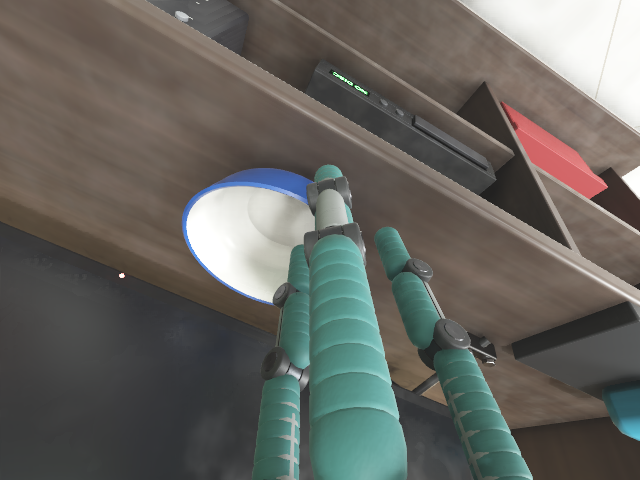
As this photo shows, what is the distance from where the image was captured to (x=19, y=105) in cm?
25.1

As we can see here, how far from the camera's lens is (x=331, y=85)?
0.440m

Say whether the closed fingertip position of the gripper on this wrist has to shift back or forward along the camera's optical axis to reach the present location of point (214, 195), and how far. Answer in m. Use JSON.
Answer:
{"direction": "forward", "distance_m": 0.060}

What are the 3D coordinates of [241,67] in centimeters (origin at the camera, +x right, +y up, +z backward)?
(-5.2, 11.5, -19.8)

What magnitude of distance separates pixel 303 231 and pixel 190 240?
98 millimetres

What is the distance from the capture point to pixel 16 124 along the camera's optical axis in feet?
0.877

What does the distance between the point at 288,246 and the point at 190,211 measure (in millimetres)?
105

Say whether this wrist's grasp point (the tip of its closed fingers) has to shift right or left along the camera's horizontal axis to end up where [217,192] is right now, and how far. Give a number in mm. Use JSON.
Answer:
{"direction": "left", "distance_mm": 93}

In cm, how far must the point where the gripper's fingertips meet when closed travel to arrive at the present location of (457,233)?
12.9

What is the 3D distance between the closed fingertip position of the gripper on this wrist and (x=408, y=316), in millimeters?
63

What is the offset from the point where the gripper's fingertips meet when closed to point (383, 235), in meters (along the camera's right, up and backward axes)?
(0.026, 0.000, -0.006)

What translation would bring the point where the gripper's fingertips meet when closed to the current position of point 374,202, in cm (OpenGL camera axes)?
(3.3, 2.9, -7.1)

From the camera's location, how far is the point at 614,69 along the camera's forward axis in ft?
2.422

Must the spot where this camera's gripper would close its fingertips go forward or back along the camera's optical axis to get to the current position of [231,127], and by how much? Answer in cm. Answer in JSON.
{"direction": "forward", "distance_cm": 4.9}

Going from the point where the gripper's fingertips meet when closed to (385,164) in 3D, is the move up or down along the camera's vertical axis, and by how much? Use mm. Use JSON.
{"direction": "up", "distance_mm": 54}

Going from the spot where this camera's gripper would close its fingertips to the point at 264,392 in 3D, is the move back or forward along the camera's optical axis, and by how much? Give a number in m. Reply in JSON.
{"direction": "back", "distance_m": 0.053}

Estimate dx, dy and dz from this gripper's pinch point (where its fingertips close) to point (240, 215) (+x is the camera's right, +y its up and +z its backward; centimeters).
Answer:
(-8.6, 2.0, -10.0)

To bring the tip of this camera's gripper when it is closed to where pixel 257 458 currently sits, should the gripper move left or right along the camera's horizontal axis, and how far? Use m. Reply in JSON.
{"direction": "left", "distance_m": 0.034}

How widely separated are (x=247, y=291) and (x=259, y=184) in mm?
136

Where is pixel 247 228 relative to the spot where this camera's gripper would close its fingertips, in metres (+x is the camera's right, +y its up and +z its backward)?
(-0.082, 0.009, -0.111)
